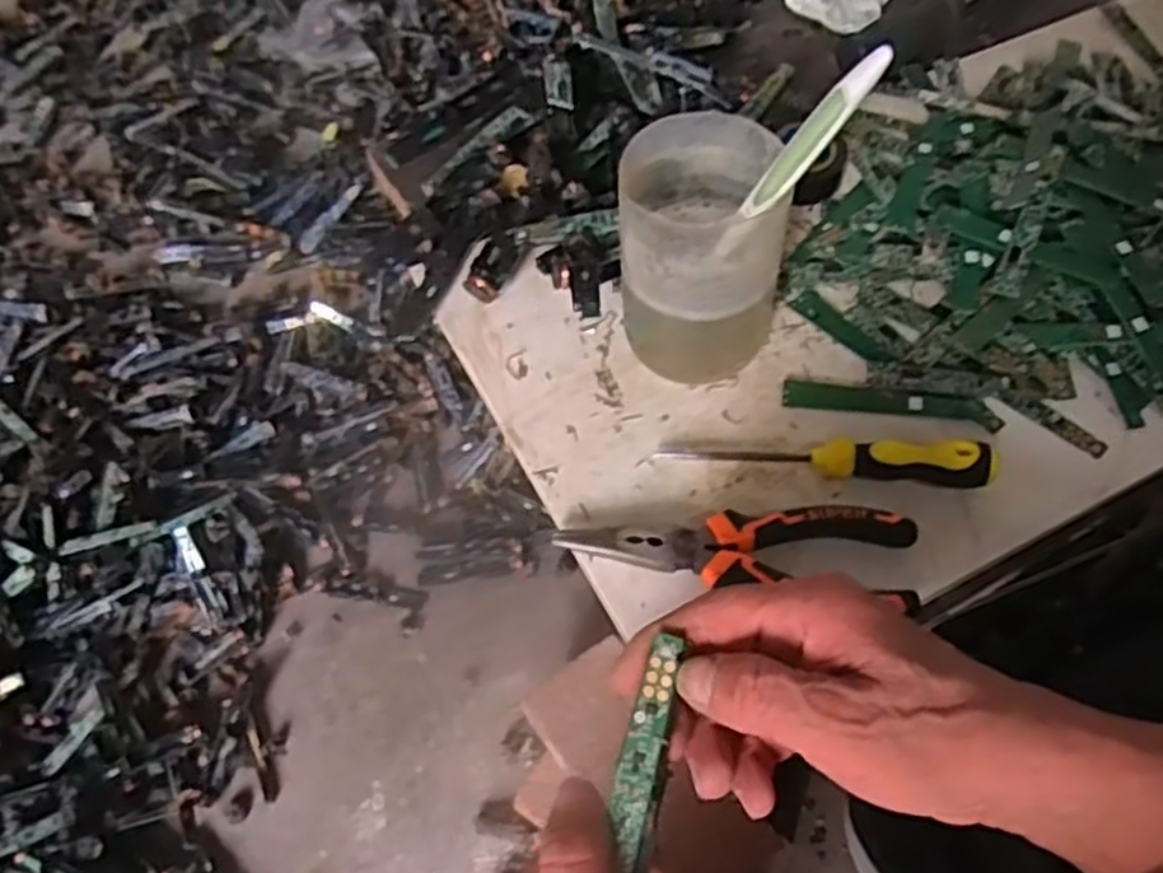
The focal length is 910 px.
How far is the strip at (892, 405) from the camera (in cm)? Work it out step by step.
Edges: (781, 390), (997, 416)
Actual span parallel to the image plane ≈ 11.1 cm
Span in the image = √((997 - 781)² + (416 - 390)²) = 218 px
Depth = focal length × actual span / span in the image = 910 × 11.1 / 218 = 46.3 cm
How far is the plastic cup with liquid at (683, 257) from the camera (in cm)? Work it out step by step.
Edges: (703, 111), (703, 384)
Actual span parallel to the image plane ≈ 13.0 cm
Span in the image = 384 - 111 = 273 px
Depth = focal length × actual span / span in the image = 910 × 13.0 / 273 = 43.3 cm
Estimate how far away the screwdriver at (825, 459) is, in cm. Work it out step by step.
Edges: (651, 459), (996, 459)
Actual span parallel to the image plane ≈ 16.2 cm
Span in the image = 996 - 651 = 345 px
Depth = focal length × actual span / span in the image = 910 × 16.2 / 345 = 42.7 cm
